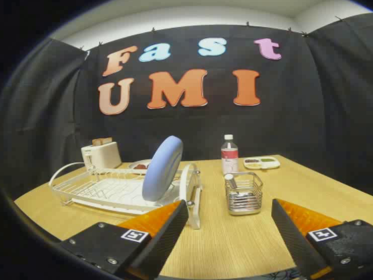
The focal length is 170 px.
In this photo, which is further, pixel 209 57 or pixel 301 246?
pixel 209 57

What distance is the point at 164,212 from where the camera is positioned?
0.13 meters

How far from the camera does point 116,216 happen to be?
0.35 meters

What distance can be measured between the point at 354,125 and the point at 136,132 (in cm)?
124.3

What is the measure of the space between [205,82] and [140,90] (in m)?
0.38

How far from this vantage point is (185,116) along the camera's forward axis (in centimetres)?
89.9

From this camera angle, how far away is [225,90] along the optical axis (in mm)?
850

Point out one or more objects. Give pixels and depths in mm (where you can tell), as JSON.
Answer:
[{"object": "white wire dish rack", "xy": [99, 190]}, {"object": "pale blue plate", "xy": [162, 167], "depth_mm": 315}, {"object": "clear bottle", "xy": [228, 155]}, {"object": "small square wire basket", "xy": [244, 194]}, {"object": "small dish", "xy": [140, 165], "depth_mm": 788}, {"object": "white divided tray", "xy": [261, 162], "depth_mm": 654}]

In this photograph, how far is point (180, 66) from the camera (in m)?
0.88

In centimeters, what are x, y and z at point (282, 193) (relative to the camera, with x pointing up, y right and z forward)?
(-17.1, 25.5, 37.5)

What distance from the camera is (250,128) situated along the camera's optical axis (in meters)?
0.85

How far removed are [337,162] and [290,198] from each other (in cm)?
70.9

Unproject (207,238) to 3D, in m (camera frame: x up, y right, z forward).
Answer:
(-0.209, 0.028, 0.255)

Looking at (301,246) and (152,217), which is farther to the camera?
(152,217)

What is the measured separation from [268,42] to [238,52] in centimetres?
23.6

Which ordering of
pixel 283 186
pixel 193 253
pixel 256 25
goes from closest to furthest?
pixel 193 253, pixel 283 186, pixel 256 25

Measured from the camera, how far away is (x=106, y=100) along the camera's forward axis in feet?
3.20

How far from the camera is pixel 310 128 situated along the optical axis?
0.78 m
